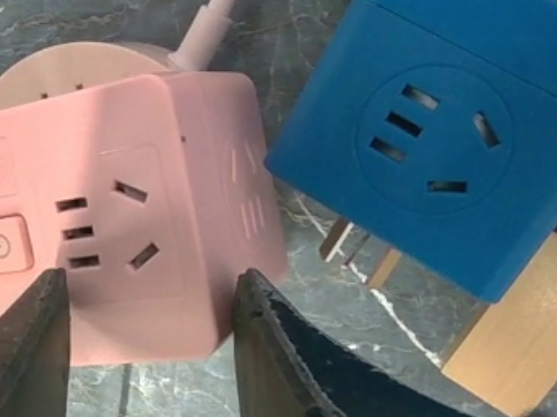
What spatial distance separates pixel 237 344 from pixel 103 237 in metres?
0.035

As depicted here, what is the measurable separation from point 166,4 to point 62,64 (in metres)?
0.041

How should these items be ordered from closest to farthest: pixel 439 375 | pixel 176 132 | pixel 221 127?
pixel 176 132 → pixel 221 127 → pixel 439 375

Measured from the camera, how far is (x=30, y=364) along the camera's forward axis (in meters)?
0.091

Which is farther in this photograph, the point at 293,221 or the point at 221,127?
the point at 293,221

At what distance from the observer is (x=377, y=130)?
155 millimetres

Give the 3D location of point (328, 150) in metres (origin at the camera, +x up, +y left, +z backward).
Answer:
(0.013, -0.010, -0.158)

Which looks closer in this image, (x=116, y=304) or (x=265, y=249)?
(x=116, y=304)

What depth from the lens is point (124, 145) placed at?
0.138 meters

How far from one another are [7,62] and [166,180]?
136mm

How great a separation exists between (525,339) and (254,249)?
84mm

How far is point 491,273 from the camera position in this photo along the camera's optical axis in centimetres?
15.5

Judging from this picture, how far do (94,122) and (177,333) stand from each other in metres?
0.046

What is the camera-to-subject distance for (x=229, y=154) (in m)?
0.160

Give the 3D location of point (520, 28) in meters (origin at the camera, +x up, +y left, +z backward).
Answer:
(0.035, -0.046, -0.146)

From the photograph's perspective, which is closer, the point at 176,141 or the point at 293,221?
the point at 176,141

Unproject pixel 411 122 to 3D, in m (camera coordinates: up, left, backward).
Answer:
(0.018, -0.027, -0.154)

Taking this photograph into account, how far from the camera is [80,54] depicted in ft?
0.657

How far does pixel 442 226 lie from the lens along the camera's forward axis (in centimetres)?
15.6

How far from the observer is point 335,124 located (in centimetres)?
15.7

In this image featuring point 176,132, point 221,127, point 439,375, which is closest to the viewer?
point 176,132

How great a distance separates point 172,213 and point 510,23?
7.6 cm

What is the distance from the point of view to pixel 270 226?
183 mm
